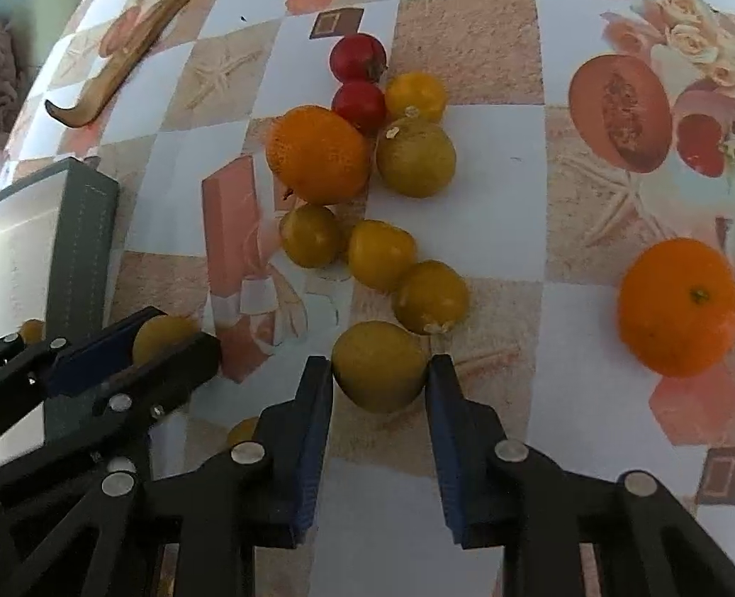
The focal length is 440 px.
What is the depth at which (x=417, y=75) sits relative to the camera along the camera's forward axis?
13.9 centimetres

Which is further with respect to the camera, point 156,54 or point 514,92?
point 156,54

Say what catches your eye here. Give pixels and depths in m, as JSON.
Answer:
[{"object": "large orange", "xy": [678, 305], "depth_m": 0.092}]

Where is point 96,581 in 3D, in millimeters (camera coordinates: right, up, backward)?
(-40, -43, -45)

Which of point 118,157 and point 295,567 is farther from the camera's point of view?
point 118,157

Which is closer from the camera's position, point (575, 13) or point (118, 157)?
point (575, 13)

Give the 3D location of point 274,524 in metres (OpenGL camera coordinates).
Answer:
(-0.016, -0.039, -0.066)

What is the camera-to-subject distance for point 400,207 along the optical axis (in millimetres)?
152

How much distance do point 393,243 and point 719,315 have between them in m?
0.099

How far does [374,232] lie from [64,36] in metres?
0.406

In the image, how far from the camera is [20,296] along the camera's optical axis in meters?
0.220

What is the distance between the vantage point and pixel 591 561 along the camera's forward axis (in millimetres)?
112

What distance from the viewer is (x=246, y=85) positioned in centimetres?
19.0

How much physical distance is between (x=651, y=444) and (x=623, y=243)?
66 millimetres

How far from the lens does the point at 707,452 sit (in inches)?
4.01

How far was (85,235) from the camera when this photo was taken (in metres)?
0.182

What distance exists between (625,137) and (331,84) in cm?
12.3

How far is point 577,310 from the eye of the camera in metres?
0.126
